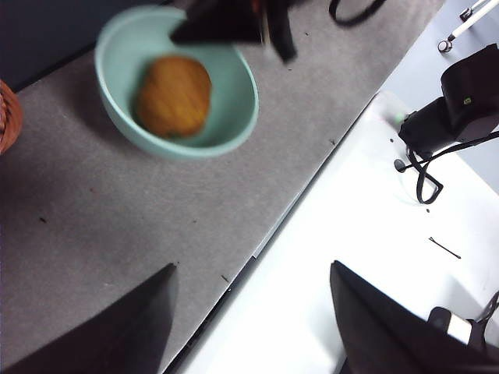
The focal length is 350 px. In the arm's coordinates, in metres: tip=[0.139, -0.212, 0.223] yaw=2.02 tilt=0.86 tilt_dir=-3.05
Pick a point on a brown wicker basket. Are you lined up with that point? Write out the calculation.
Brown wicker basket: pixel (11, 113)
Where the gripper would land if lowered vertically: (165, 317)
Error right in the image ≈ -0.125 m
Error up in the image ≈ 0.120 m
Image right, in the arm's axes = (cos(yaw), sin(yaw)) = (cos(2.02), sin(2.02)) = (-0.434, 0.901)
Image up, in the arm's axes = (-sin(yaw), cos(yaw)) = (-0.901, -0.434)
Move = error right * image right + error up * image up = -0.125 * (-0.434, 0.901) + 0.120 * (-0.901, -0.434) = (-0.054, -0.165) m
Goal = tip + move = (0.139, -0.212) + (-0.054, -0.165) = (0.085, -0.377) m
Length of the move = sqrt((-0.054)^2 + (-0.165)^2) = 0.174 m
Lined up (within 0.02 m)? 0.174 >= 0.02, so no
